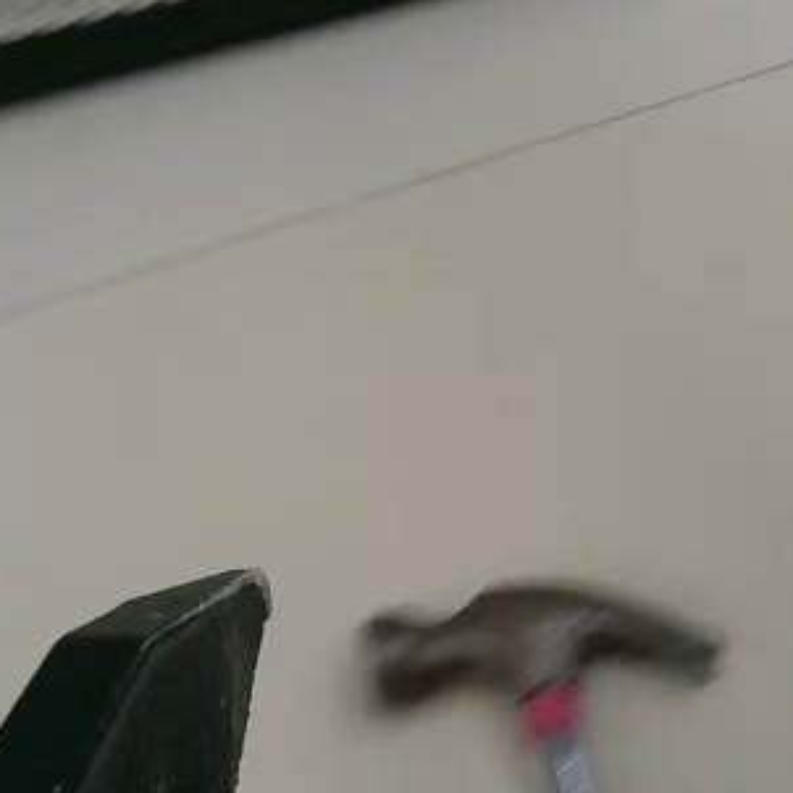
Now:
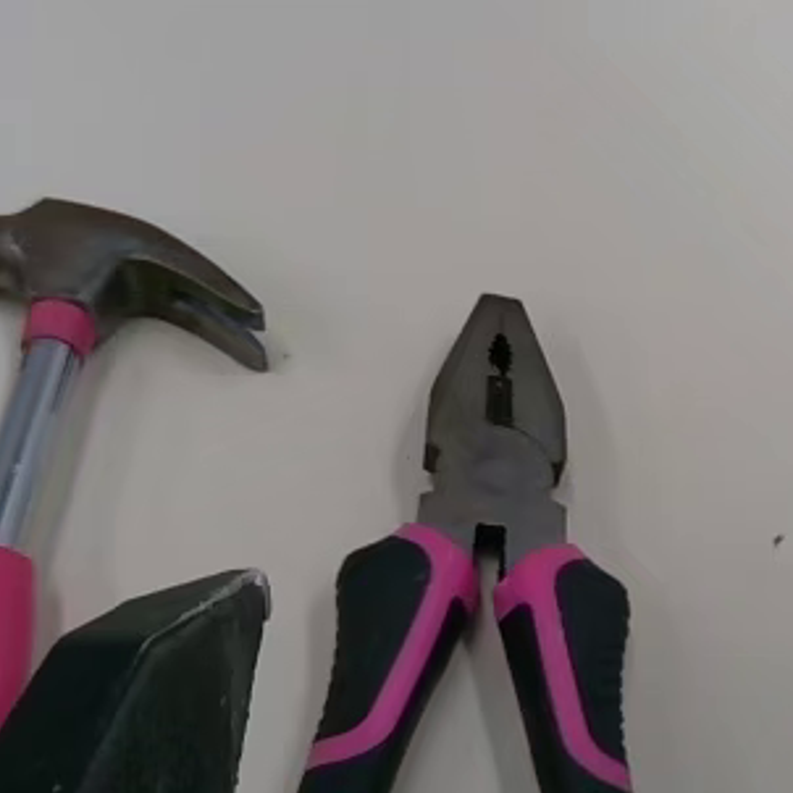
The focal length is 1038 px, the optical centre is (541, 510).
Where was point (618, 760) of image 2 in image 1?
out of view
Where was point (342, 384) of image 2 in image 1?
[786, 680]
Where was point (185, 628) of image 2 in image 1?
on the gripper
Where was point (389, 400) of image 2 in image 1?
out of view
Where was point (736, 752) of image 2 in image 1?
out of view
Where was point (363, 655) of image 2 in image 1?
out of view
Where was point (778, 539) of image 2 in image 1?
out of view
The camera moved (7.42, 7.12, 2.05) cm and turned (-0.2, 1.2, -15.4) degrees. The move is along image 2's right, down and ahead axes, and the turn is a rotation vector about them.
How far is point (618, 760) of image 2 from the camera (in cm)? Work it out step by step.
Match in image 1: out of view, so can't triangulate
Depth by eye: about 15.3 cm
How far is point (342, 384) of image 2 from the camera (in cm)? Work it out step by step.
Match in image 1: (786, 680)
Lens distortion: small
With the camera's turn undone = (786, 680) rotated by (0.2, -1.2, 15.4) degrees = (710, 731)
Shift in x = 710 - 342 = 368 px
Pixels from centre = 710 - 541 = 169 px
Depth = (focal length * move right - pixels from centre * move ahead) / shift = (1038 * 7.42 - 169 * 2.05) / 368 = (7701.96 - 346.45) / 368 = 7355.51 / 368 = 20.0 cm
